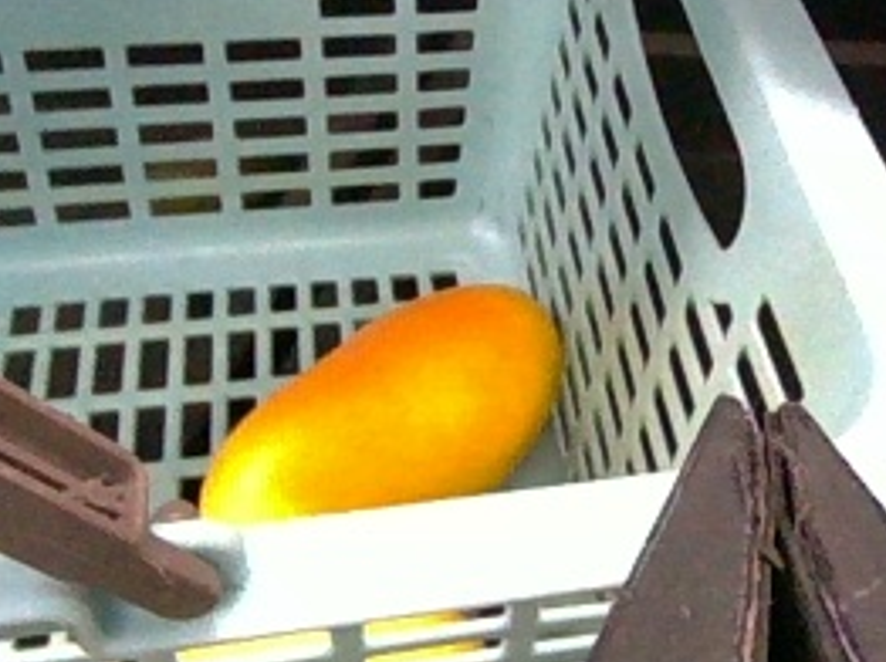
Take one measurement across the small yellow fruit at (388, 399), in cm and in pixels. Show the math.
Actual span ≈ 8.9 cm
Opposite edges: (243, 419), (558, 377)
Apparent span = √((558 - 243)² + (419 - 377)²) = 318 px
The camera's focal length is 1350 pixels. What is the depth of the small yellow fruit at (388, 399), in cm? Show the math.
Distance = focal length × actual span / apparent span = 1350 × 8.9 / 318 = 37.8 cm
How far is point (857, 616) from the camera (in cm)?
7.5
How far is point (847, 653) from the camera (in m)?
0.073
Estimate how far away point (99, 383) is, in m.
0.435
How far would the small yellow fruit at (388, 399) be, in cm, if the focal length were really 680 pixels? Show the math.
Distance = focal length × actual span / apparent span = 680 × 8.9 / 318 = 19.0 cm
